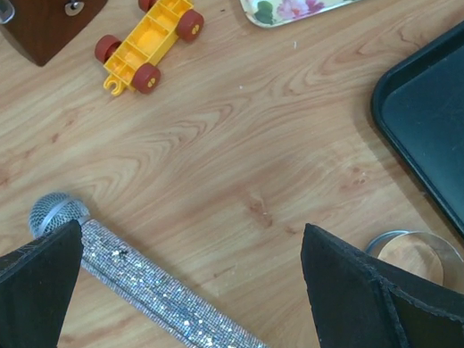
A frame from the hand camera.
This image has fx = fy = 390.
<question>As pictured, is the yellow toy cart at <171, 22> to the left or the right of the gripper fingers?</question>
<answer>left</answer>
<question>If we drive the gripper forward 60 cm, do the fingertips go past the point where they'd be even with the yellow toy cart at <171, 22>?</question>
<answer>yes</answer>
